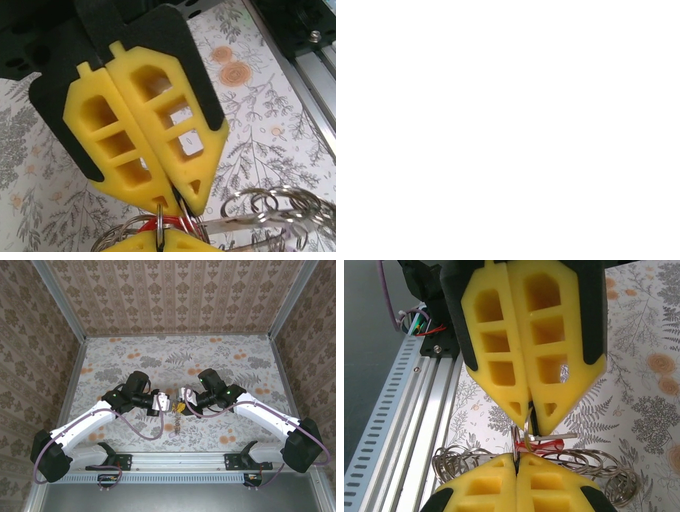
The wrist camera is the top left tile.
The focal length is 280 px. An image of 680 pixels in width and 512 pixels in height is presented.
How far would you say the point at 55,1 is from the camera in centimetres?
8.0

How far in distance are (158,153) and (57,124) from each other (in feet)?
0.108

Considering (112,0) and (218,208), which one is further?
(218,208)

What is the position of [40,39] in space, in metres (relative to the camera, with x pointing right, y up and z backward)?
(-0.038, 0.026, -0.084)

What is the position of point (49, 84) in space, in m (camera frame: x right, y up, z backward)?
(-0.036, 0.012, -0.084)

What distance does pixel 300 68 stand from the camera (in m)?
0.344

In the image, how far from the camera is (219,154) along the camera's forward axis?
9.2 centimetres

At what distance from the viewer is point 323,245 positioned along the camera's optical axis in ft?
0.789

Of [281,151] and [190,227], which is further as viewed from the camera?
[281,151]

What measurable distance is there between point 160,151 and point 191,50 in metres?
0.032

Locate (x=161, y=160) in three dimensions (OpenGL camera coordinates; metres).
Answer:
(-0.002, -0.011, -0.092)

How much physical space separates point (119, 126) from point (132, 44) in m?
0.025

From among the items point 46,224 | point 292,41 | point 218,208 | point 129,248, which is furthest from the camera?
point 292,41

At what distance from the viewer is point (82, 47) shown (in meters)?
0.082

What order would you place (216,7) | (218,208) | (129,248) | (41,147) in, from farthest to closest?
(216,7), (41,147), (218,208), (129,248)

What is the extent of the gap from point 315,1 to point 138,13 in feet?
1.231

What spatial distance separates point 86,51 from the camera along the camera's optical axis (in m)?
0.082

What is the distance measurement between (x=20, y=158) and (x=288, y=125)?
35.7cm

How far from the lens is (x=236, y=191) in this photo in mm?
285

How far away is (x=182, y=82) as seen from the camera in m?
0.083

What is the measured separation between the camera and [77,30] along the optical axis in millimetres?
82

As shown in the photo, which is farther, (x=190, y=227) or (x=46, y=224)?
(x=46, y=224)

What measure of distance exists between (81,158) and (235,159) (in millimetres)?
237
